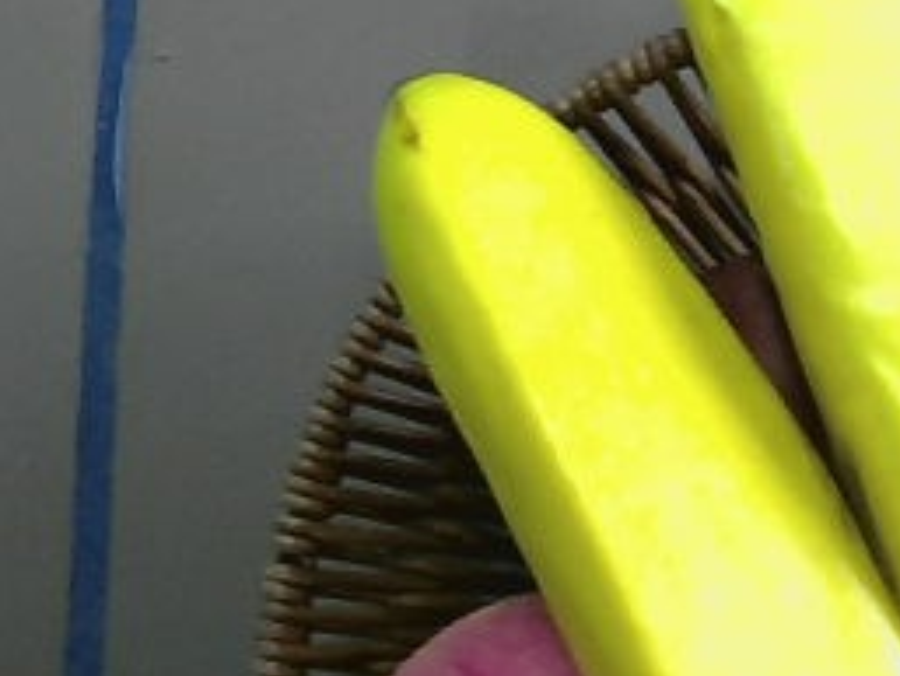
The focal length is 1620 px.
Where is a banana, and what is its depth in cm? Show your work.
Position in the image: (702, 565)
Edge pixels: (558, 622), (838, 501)
Span in pixels = √((838 − 558)² + (622 − 501)²) = 305 px
Physical span ≈ 3.8 cm
Depth = focal length × physical span / span in pixels = 1620 × 3.8 / 305 = 20.2 cm
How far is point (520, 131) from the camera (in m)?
0.239
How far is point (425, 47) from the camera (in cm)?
34.2
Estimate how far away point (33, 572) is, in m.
0.357
